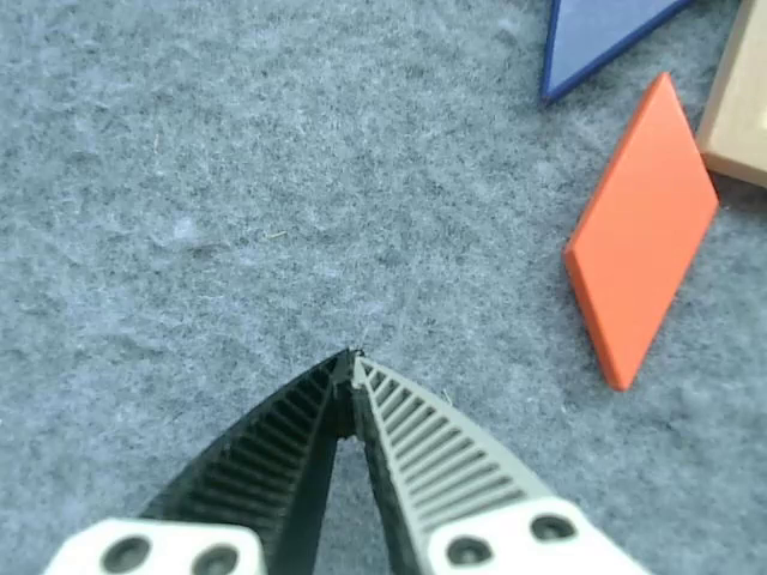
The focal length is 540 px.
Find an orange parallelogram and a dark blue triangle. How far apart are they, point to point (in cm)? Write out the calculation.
Orange parallelogram: pixel (644, 234), depth: about 12.4 cm
Dark blue triangle: pixel (599, 29), depth: about 12.8 cm
Offset across the image: about 4.9 cm
Depth offset = 12.8 - 12.4 = 0.4 cm
Total distance = sqrt(offset across the image^2 + depth offset^2) = sqrt(4.9^2 + 0.4^2) = 4.9 cm
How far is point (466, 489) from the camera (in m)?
0.08
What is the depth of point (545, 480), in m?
0.13
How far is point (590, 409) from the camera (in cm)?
13.0
